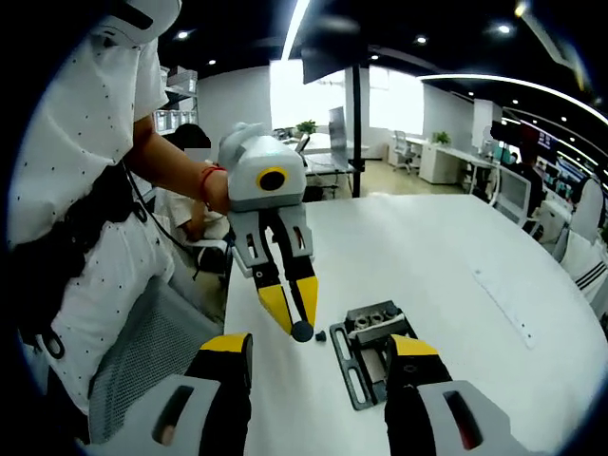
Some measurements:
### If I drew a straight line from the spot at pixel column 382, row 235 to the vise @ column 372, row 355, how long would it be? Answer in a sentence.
A straight line from the spot at pixel column 382, row 235 to the vise @ column 372, row 355 would be 14.6 inches long.

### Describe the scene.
A wide-angle view shows a white table in an office, with gripper jaws at the bottom edge and another hand-held gripper with yellow tips reaching over the table. A person in a white dotted top stands at the left. Desks, chairs, plants and bright windows are in the background.

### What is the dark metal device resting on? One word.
Table

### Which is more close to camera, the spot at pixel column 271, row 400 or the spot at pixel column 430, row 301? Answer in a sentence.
In the depth comparison of the spot at pixel column 271, row 400 and the spot at pixel column 430, row 301, the closer one is the spot at pixel column 271, row 400.

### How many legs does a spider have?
Eight legs

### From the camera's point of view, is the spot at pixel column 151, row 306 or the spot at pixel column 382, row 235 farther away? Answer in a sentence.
Measured from the camera, the farther of the spot at pixel column 382, row 235 and the spot at pixel column 151, row 306 is the spot at pixel column 382, row 235.

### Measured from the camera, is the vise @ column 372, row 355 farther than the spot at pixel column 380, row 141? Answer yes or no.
no

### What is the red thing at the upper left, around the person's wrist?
A red bracelet or cord

